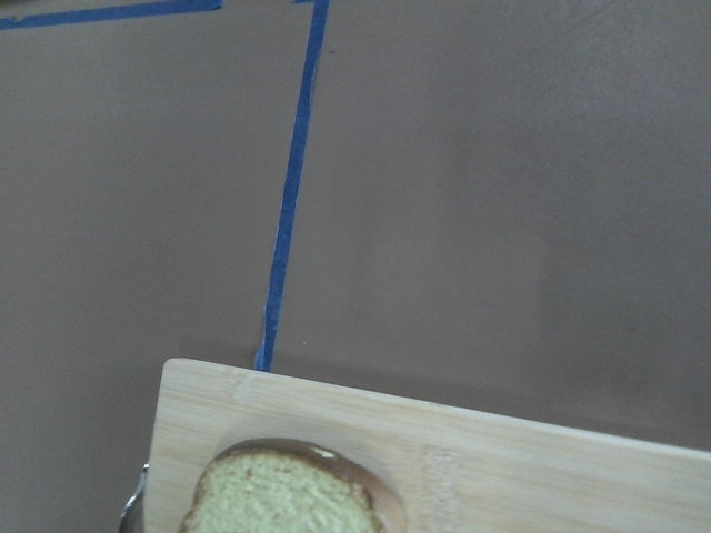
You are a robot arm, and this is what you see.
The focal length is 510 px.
- 3D dist the point at (493, 69) to the point at (223, 425): 10 inches.
- the point at (223, 425) depth (from camera): 11 inches.
- the point at (493, 69) distance from lens: 11 inches.
- spatial distance the point at (124, 269) to the point at (546, 328): 10 inches.
- depth to the point at (241, 187): 13 inches.
- the point at (546, 328) depth estimate: 10 inches.
- spatial distance the point at (278, 151) to the point at (359, 161): 2 inches.
- distance from camera to the point at (359, 161): 12 inches.
